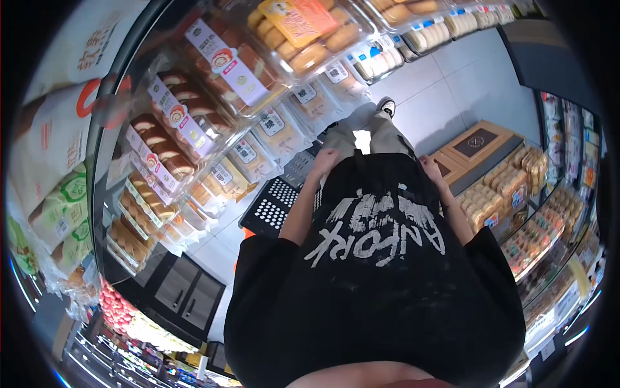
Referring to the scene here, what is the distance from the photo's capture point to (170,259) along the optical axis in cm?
152.7

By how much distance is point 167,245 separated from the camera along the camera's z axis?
0.777 meters

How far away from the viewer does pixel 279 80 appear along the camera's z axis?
237mm

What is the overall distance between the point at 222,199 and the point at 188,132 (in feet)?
1.727

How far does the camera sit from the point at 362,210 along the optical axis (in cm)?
32.4

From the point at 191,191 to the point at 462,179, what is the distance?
1.315m

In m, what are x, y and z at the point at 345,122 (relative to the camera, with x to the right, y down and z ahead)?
(0.220, -0.491, 1.139)

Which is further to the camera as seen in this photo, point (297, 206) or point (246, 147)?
point (246, 147)

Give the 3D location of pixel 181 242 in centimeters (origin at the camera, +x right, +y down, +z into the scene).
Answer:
(-60.3, 18.7, 78.6)

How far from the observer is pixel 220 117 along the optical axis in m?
0.288

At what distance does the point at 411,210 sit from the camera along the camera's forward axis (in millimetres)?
300

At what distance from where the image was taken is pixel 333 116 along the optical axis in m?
0.564

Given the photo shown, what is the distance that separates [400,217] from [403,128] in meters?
1.085

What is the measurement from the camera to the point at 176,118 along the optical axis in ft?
0.812

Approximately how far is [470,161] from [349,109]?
0.825 meters

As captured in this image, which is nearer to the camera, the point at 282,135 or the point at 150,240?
the point at 282,135

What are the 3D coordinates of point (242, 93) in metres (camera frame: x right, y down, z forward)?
(-0.092, -0.152, 0.234)

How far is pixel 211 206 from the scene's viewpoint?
0.756 meters

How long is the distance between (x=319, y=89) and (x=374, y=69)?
0.175 m

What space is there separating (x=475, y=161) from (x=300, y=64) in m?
1.087
